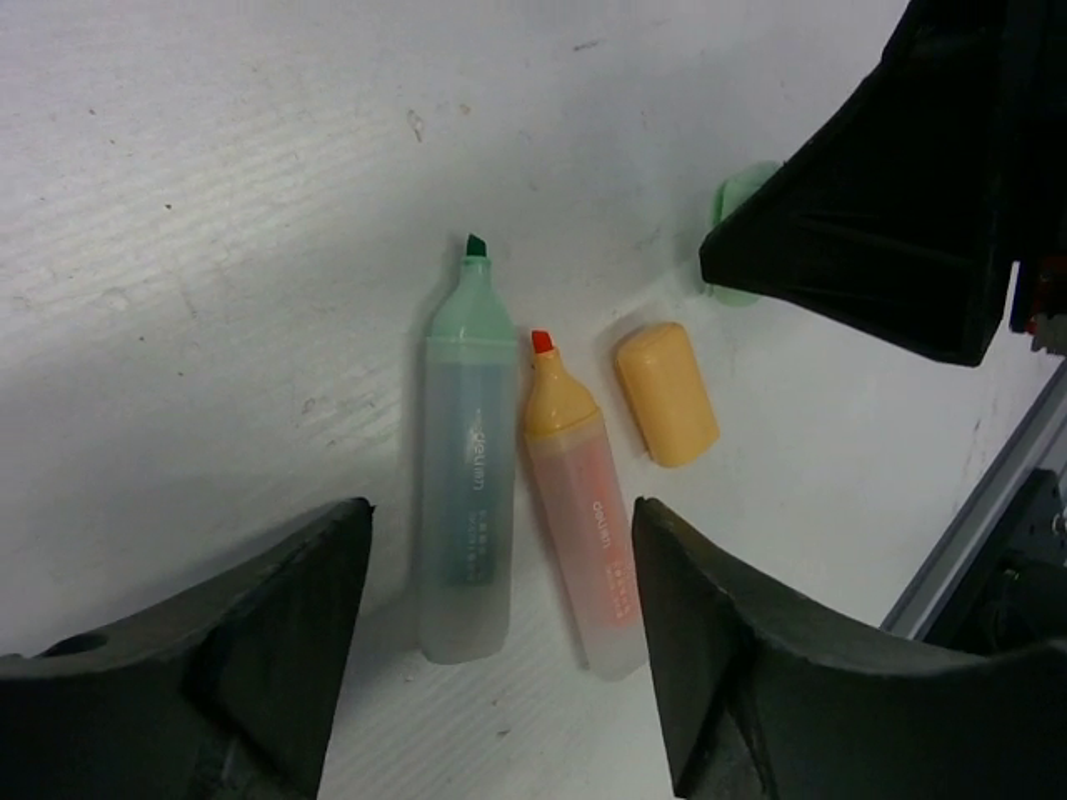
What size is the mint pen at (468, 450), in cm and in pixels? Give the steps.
Actual size ≈ 10.3 cm
Edge pixels: (462, 661), (475, 236)
Size in pixels = √((475 − 462)² + (661 − 236)²) = 425 px
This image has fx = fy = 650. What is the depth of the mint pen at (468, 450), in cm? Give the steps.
Depth = focal length × actual size / size in pixels = 650 × 10.3 / 425 = 15.8 cm
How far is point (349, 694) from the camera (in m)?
0.153
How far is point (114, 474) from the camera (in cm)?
12.3
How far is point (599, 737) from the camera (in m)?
0.201
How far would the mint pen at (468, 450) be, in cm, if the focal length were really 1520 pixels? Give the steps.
Depth = focal length × actual size / size in pixels = 1520 × 10.3 / 425 = 36.8 cm
